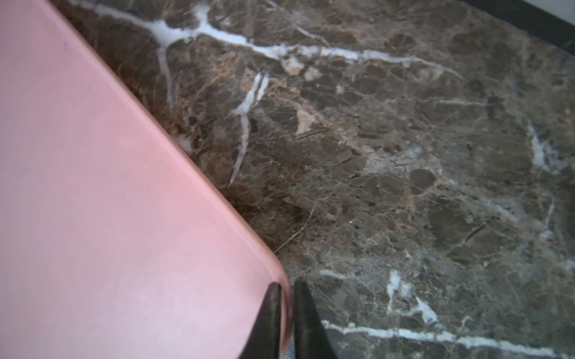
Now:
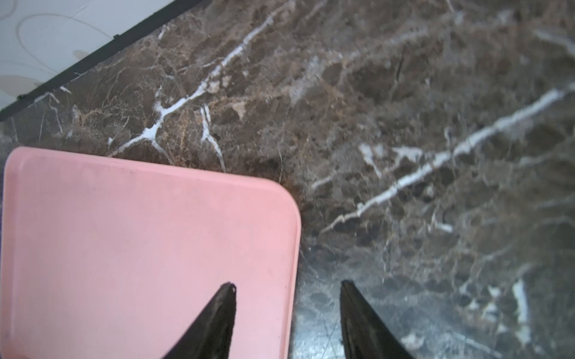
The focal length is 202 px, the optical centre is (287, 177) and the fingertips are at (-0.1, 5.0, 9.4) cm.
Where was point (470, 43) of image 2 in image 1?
[535, 263]
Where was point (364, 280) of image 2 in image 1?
out of view
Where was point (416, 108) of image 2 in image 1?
[460, 279]
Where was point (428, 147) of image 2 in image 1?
[443, 320]
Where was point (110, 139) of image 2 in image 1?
out of view
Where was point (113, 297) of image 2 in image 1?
out of view
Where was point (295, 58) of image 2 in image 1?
[400, 129]
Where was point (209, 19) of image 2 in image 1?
out of view
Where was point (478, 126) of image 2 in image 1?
[489, 334]
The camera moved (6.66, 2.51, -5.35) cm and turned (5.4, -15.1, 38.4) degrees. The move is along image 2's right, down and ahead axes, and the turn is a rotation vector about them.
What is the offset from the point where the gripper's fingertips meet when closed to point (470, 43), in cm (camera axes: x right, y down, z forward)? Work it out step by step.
In image 1: (535, 263)
Lens distortion: small
With the camera's turn undone = (535, 263) rotated by (-5.4, 15.1, -38.4) degrees = (751, 38)
Parallax in x = 751 − 470 = 281 px
Pixels from centre = 751 − 287 = 464 px
Depth = (focal length × move right − pixels from centre × move ahead) / parallax = (202 × 6.66 − 464 × (-5.35)) / 281 = (1345.32 − (-2482.4)) / 281 = 3827.72 / 281 = 13.6 cm
Right of the camera ≈ 12.4 cm
Down from the camera ≈ -8.5 cm
Offset = (right, down, depth) − fingertips = (12.4, -8.5, 13.6) − (-0.1, 5.0, 9.4) = (12.5, -13.5, 4.2) cm
Is that point where the fingertips would close? no
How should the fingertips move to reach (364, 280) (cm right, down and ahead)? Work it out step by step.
In image 1: out of view, so can't triangulate
Estimated depth ≈ 15.7 cm
Right of the camera ≈ 6.0 cm
Down from the camera ≈ 7.5 cm
Offset = (right, down, depth) − fingertips = (6.0, 7.5, 15.7) − (-0.1, 5.0, 9.4) = (6.1, 2.5, 6.3) cm
Is that point where the fingertips would close? no
